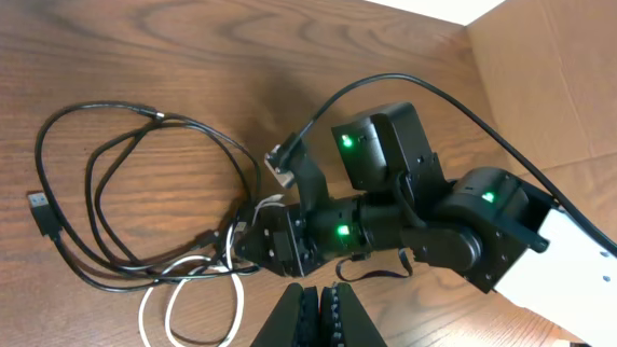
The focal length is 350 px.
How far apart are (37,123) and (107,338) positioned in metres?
0.211

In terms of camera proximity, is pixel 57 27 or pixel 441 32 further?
pixel 441 32

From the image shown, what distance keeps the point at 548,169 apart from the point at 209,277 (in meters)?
0.793

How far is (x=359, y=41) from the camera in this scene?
0.638 meters

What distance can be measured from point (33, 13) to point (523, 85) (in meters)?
0.902

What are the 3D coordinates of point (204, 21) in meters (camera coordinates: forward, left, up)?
(0.463, 0.135, 0.199)

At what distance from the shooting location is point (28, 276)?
30.3 cm

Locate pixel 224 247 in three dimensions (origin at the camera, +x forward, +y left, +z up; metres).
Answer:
(0.401, 0.095, -0.084)

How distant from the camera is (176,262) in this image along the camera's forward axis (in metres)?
0.370

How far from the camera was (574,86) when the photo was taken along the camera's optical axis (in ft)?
2.394

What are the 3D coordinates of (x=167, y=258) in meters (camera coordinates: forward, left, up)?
(0.368, 0.147, -0.088)

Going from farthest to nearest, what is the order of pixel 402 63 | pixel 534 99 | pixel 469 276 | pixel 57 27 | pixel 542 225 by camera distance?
pixel 534 99 > pixel 402 63 > pixel 57 27 > pixel 469 276 > pixel 542 225

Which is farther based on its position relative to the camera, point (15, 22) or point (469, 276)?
point (15, 22)

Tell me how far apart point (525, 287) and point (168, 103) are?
1.271 ft

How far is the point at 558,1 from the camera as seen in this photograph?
28.89 inches

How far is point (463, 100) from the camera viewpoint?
0.805m

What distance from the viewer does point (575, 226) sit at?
21.8 centimetres

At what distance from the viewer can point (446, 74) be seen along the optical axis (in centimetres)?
78.7

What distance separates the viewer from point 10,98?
32.7cm

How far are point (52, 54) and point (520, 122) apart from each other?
0.899 metres

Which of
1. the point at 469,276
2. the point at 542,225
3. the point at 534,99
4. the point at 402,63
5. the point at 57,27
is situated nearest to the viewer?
the point at 542,225

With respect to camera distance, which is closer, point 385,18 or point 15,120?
point 15,120

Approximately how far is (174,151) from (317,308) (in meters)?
0.354
